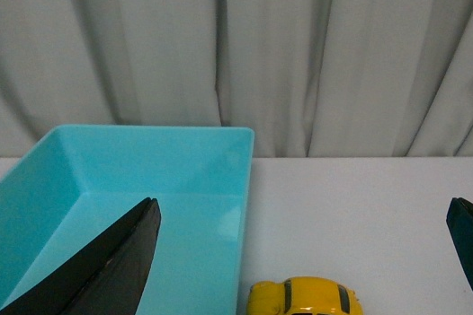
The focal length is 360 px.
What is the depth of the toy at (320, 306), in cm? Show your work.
True span ≈ 9.8 cm
Endpoints: (247, 306), (361, 306)
Span in pixels = 361 − 247 = 114 px
Distance from the camera = focal length × true span ÷ span in pixels = 360 × 9.8 ÷ 114 = 30.9 cm
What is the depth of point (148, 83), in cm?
46.1
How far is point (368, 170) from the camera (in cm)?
51.7
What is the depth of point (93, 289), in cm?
6.8
